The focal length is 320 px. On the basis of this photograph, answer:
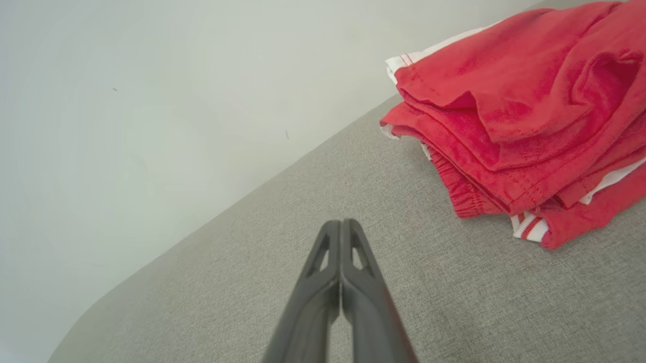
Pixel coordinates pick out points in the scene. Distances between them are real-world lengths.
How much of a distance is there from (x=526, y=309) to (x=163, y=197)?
0.72 meters

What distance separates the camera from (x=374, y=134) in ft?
1.27

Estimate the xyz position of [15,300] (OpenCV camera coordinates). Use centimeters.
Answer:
(-79.2, 30.5, 82.0)

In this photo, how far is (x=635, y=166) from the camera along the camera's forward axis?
0.490 ft

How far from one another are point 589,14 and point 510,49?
50mm

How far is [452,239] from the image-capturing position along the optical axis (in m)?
0.20

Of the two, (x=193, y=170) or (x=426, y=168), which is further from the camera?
(x=193, y=170)

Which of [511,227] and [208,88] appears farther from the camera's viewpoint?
[208,88]

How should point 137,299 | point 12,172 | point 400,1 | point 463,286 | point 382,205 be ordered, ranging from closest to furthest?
point 463,286
point 382,205
point 137,299
point 400,1
point 12,172

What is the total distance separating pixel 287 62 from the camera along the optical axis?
1.960 ft

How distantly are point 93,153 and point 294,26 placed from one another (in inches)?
18.14

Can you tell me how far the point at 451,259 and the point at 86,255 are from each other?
0.87 m

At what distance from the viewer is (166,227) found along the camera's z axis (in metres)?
0.74

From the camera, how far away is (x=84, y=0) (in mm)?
552

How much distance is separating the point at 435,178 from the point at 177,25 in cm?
52.3

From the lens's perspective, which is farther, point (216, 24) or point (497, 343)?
point (216, 24)

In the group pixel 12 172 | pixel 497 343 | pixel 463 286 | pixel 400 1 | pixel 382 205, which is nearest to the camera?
pixel 497 343

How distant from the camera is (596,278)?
135 millimetres

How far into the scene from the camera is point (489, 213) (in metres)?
0.20

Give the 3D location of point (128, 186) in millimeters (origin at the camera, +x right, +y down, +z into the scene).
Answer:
(-402, 12, 694)

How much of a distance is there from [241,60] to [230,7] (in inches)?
3.13

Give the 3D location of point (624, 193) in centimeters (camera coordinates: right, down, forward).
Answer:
(15.7, 0.5, 14.8)

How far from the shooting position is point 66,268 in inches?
30.65
